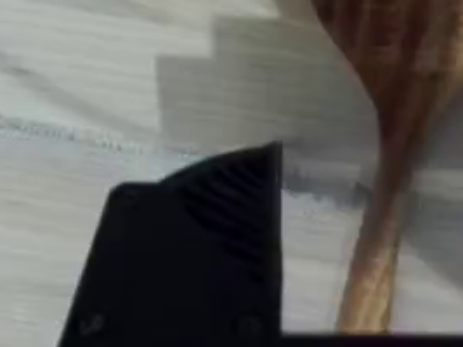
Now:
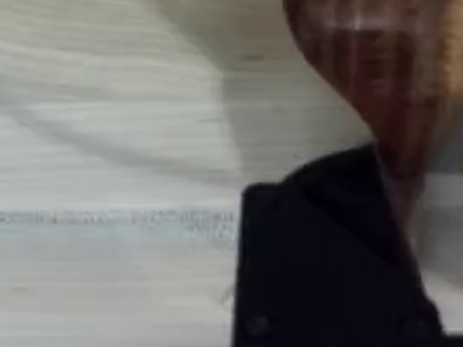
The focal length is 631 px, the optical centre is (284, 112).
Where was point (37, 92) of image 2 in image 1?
[91, 0]
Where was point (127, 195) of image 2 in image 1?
[153, 125]
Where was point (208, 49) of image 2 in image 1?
out of view
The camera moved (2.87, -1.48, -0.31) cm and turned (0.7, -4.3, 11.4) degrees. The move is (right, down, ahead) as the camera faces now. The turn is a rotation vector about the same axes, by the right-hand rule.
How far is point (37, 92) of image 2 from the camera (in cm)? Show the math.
In image 1: (91, 0)
Lens distortion: small
With the camera's turn undone = (91, 0) rotated by (-0.7, 4.3, -11.4) degrees = (125, 45)
Parallax in x = 125 - 37 = 88 px
Pixels from centre = 125 - 284 = -159 px
Depth = (focal length * move right - pixels from centre * move ahead) / parallax = (631 * 2.87 - (-159) * (-0.31)) / 88 = (1810.97 - 49.29) / 88 = 1761.68 / 88 = 20.0 cm
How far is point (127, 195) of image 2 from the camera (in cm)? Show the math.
In image 1: (153, 125)
Lens distortion: small
With the camera's turn undone = (153, 125) rotated by (-0.7, 4.3, -11.4) degrees = (207, 153)
Parallax in x = 207 - 127 = 80 px
Pixels from centre = 207 - 284 = -77 px
Depth = (focal length * move right - pixels from centre * move ahead) / parallax = (631 * 2.87 - (-77) * (-0.31)) / 80 = (1810.97 - 23.87) / 80 = 1787.1 / 80 = 22.3 cm
